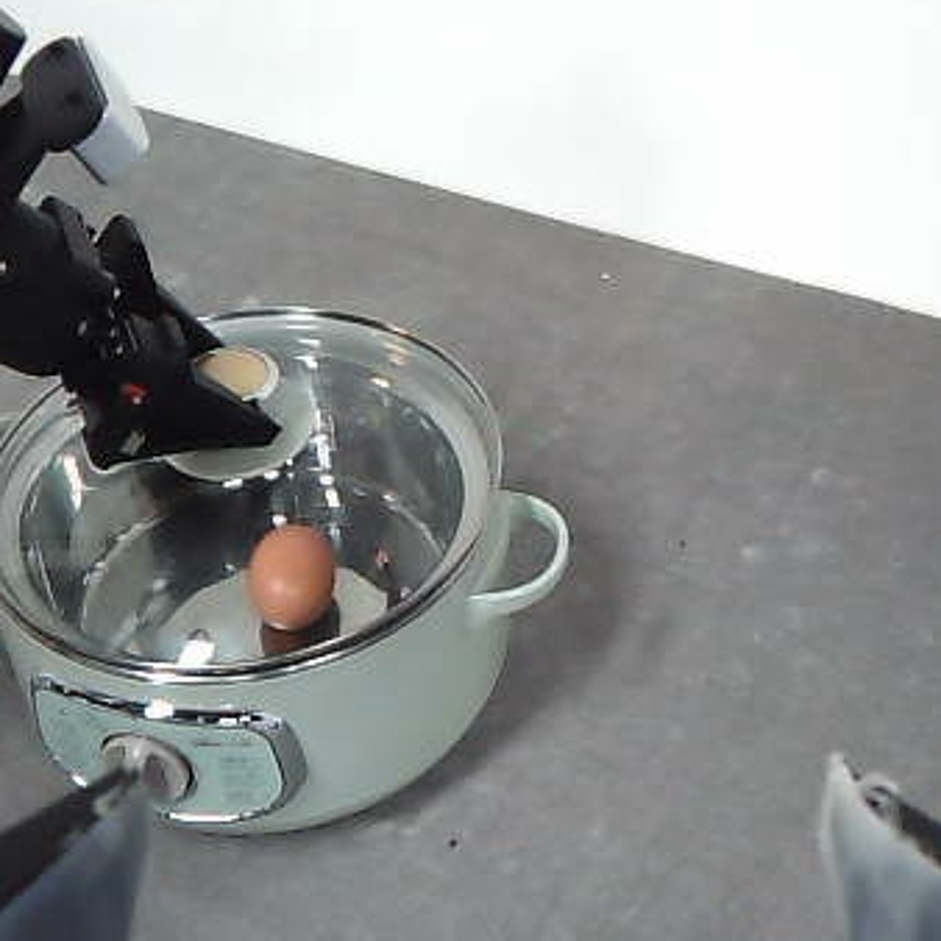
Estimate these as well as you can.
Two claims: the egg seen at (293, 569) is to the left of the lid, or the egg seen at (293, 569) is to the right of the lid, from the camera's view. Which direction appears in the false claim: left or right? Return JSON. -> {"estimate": "left"}
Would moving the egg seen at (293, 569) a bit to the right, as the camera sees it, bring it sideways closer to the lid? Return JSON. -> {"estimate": "no"}
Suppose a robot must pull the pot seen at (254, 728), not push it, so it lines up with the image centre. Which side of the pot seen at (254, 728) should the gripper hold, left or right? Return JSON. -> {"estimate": "right"}
